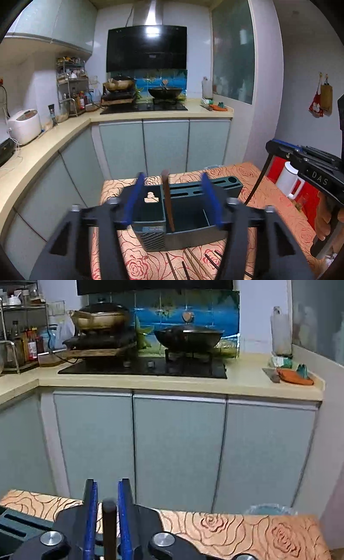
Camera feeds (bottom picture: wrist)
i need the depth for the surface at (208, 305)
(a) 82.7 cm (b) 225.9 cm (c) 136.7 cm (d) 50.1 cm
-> c
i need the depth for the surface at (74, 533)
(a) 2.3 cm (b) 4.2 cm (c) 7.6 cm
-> c
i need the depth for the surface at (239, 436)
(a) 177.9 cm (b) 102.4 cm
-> b
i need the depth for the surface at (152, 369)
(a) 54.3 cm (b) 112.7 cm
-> b
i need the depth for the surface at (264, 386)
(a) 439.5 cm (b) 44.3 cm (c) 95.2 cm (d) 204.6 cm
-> c
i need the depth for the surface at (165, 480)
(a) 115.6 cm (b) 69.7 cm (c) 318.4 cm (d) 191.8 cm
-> a
